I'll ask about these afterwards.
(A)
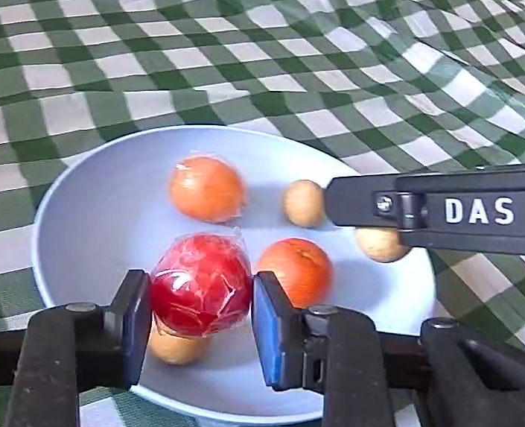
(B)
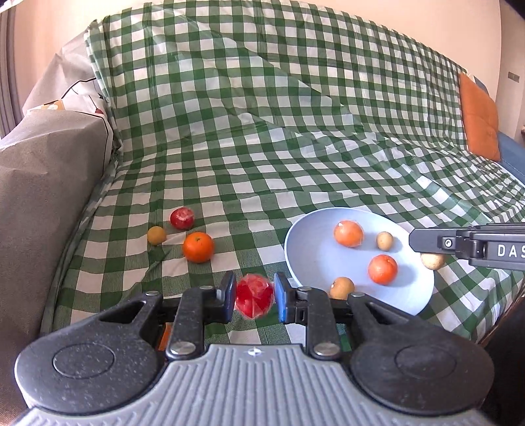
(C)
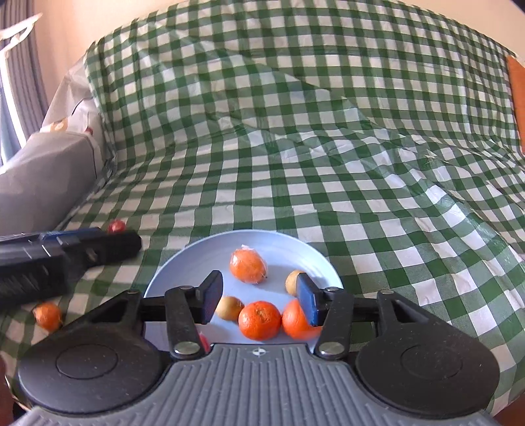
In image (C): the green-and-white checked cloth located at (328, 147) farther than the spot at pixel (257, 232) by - 18 cm
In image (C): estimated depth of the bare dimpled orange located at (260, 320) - 20 cm
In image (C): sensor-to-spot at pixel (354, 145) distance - 46 cm
